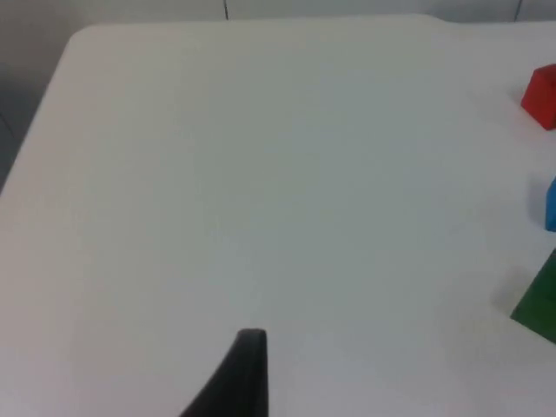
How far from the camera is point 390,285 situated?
0.470 meters

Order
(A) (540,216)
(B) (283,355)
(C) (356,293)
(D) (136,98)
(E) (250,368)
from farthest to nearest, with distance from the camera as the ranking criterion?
1. (D) (136,98)
2. (A) (540,216)
3. (C) (356,293)
4. (B) (283,355)
5. (E) (250,368)

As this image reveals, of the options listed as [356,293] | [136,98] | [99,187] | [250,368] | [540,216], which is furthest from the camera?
[136,98]

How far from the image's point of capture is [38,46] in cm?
77.9

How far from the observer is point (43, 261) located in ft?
1.640

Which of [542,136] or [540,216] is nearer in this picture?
[540,216]

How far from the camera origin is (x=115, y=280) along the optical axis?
1.589ft

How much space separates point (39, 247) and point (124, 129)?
6.74 inches

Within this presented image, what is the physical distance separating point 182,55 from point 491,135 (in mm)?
393

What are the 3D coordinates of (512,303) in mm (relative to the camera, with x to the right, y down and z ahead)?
(195, 72, 454)

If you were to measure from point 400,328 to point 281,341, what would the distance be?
0.099 m

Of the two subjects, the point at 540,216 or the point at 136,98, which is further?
the point at 136,98

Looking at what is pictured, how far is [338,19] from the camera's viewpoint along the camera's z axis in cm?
73.2

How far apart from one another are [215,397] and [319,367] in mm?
355

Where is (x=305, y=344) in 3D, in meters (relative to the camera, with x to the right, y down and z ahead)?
(0.020, 0.104, 0.438)

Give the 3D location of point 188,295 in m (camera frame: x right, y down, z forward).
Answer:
(-0.082, 0.069, 0.471)

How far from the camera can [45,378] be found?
0.428 meters

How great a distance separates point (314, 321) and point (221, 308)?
0.080 meters

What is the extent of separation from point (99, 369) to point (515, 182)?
424 millimetres

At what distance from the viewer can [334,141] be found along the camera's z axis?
58.6 centimetres

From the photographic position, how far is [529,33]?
691 millimetres

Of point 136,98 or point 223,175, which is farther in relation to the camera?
point 136,98

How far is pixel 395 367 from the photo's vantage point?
0.423 metres
